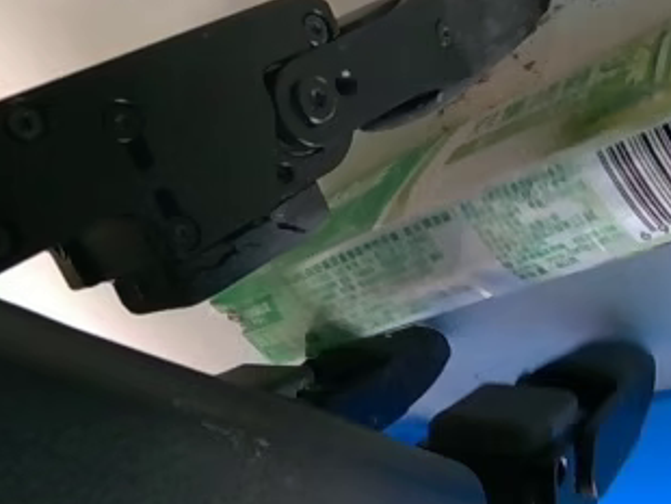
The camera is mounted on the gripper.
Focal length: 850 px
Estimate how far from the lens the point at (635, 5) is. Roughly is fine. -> 14 centimeters
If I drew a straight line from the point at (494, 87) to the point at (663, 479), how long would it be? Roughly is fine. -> 10 centimeters
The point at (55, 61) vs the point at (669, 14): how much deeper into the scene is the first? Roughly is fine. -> 7 centimeters
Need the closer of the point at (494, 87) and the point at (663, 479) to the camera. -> the point at (494, 87)
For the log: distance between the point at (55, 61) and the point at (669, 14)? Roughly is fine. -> 14 centimeters
